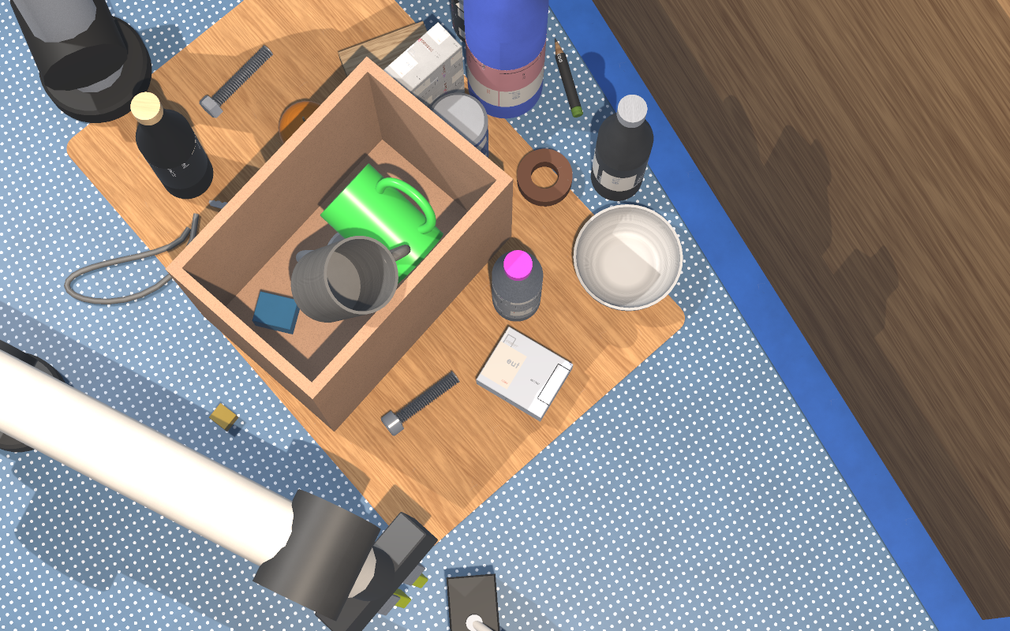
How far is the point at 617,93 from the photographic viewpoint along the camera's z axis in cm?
263.9

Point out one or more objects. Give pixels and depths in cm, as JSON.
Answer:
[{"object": "bolt", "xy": [234, 83], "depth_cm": 190.0}, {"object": "bottle", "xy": [517, 285], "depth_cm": 173.4}]

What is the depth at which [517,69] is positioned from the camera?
1761 millimetres

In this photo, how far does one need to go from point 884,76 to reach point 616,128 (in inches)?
11.72

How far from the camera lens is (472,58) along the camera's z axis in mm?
1779

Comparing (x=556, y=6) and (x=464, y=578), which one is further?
(x=556, y=6)

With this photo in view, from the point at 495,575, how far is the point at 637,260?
39.8 cm

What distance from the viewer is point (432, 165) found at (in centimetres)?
182.1

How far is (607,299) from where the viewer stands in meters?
1.849

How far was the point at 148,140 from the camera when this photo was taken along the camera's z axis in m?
1.725

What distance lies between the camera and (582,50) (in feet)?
8.709

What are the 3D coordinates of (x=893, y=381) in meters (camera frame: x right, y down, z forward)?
(0.534, 0.091, 2.261)

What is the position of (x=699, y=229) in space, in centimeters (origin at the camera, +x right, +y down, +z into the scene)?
(30.6, -13.5, 259.0)

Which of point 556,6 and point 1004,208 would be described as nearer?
point 1004,208

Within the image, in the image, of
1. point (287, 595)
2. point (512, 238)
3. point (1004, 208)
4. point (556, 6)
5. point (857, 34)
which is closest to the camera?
point (287, 595)

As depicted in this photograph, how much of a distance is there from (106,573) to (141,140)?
47.5 centimetres

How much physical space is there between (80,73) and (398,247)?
0.410 meters

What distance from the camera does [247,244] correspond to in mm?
1766
